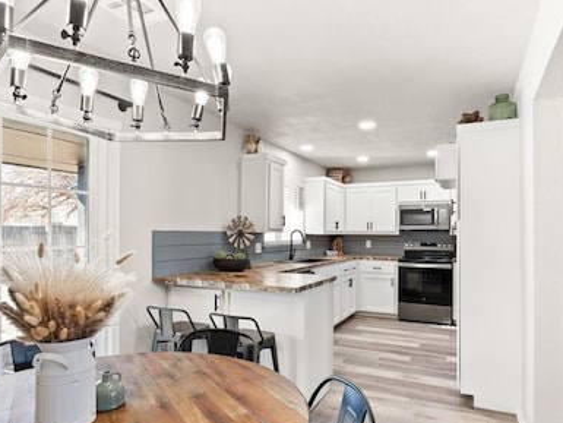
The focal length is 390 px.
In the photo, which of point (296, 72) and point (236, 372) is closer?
point (236, 372)

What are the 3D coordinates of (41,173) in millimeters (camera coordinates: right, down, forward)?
(-1496, -224, 2624)

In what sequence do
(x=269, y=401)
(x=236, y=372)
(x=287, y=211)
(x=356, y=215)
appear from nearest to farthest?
1. (x=269, y=401)
2. (x=236, y=372)
3. (x=287, y=211)
4. (x=356, y=215)

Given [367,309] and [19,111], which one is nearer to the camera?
[19,111]

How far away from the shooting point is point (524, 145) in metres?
2.46

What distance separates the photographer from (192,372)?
152 cm

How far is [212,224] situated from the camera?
12.9 ft

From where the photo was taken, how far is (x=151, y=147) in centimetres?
323

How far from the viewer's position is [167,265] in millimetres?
3355

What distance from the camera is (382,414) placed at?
8.50 ft

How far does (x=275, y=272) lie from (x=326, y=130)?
5.91 ft

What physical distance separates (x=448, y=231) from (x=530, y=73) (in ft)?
12.7

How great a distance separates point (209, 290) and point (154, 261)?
1.83 ft

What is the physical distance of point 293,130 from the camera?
4494mm

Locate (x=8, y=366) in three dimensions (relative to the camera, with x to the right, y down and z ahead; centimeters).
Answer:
(-161, 93, 239)

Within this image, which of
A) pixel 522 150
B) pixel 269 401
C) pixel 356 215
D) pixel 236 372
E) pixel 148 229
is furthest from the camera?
pixel 356 215

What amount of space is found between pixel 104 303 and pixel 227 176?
312cm

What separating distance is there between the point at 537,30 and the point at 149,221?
2.86 m

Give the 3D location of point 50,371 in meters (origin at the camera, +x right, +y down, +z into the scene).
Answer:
(-0.61, 0.43, 1.06)

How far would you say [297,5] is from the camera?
2.10 meters

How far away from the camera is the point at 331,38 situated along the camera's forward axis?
242 cm

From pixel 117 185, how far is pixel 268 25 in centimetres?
154

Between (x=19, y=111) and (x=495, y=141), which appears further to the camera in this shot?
(x=495, y=141)
